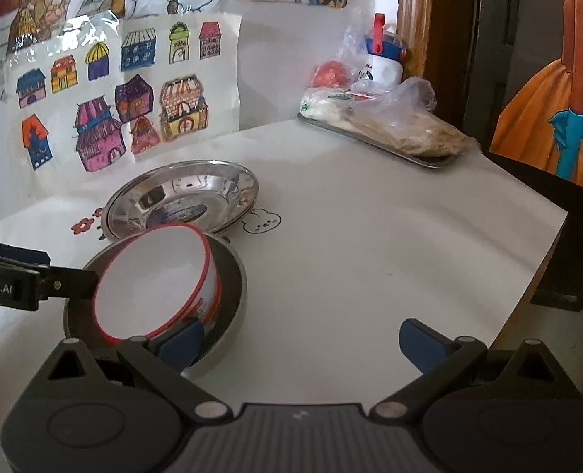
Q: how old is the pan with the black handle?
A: Can't tell the pan's age from a photo.
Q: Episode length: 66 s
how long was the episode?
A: 66 s
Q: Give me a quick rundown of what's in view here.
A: A white table has a dark pan with a black handle, and a white bowl with a red rim is tipped on its side inside it. A shiny metal dish sits just behind the pan, and a tray with plastic-wrapped stuff is at the far end. Black gripper fingers show along the bottom edge, and a sheet printed with colorful little houses is on the left.
Q: For the log: distance between the white red-rimmed bowl @ (155,282) and the steel bowl @ (232,290)? Use a full sentence.
A: distance from the white red-rimmed bowl @ (155,282) to the steel bowl @ (232,290) is roughly 4.8cm
Q: Which has the larger depth value, the steel bowl @ (232,290) or the spot at (358,212)? Use a full sentence.
A: Comparing the spot at (358,212) and the steel bowl @ (232,290), the more distant object is the spot at (358,212).
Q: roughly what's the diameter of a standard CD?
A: A standard CD is about 12 cm across.
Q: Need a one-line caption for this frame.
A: A white bowl with a red rim lies tipped inside a dark pan on a white table.
Q: Who's farther from the camera here, the spot at (252,35) or the white red-rimmed bowl @ (155,282)? Use a full sentence.
A: Between the spot at (252,35) and the white red-rimmed bowl @ (155,282), the one lying at greater depth is the spot at (252,35).
